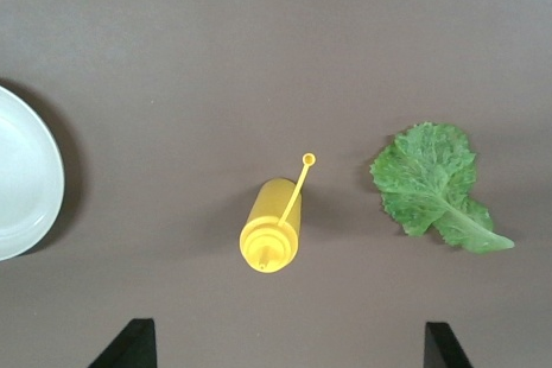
[INFO] Up or down in image to aim the jaws at the green lettuce leaf seen at (425, 175): up
[INFO] the green lettuce leaf seen at (425, 175) offset left or right of the gripper (centimeters; count right as positive): 12
[INFO] the yellow squeeze bottle seen at (272, 228) left/right of gripper: left
[INFO] distance camera to the green lettuce leaf seen at (425, 175) (centimeters): 49
[INFO] end effector to the yellow squeeze bottle seen at (272, 228) axial (centimeters): 20
